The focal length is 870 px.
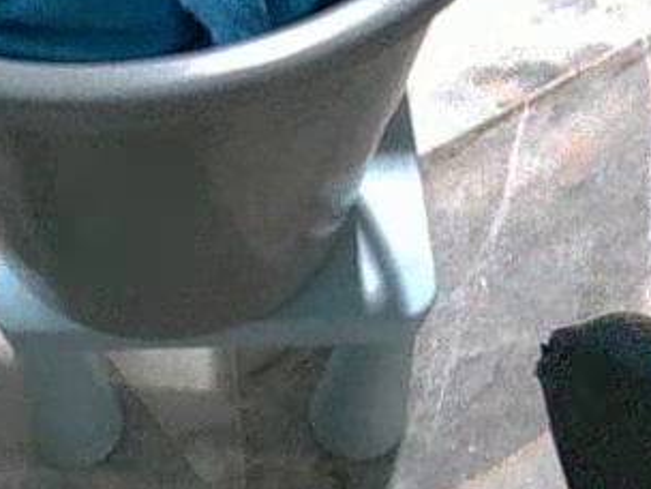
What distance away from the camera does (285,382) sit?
0.836m

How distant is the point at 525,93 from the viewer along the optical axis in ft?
3.332

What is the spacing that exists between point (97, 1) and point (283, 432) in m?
0.594

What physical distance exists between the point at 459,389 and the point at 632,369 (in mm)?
778

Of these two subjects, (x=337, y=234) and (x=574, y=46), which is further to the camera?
(x=574, y=46)

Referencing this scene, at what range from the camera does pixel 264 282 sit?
507mm

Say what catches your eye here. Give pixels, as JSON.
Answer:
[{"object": "grey basin", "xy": [195, 151]}]

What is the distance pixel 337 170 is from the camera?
426 mm

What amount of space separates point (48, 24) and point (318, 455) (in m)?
0.598

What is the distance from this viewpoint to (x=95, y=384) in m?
0.696

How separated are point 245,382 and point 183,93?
602mm

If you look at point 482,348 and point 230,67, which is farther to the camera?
point 482,348

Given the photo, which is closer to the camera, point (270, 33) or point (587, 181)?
point (270, 33)

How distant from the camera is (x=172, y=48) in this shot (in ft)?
0.962

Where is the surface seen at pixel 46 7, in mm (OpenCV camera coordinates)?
(-90, -77, 275)

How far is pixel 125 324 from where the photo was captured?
1.740 ft

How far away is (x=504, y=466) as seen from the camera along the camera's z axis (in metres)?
0.819

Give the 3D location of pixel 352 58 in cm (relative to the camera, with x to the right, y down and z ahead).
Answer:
(0.7, -5.8, 27.9)
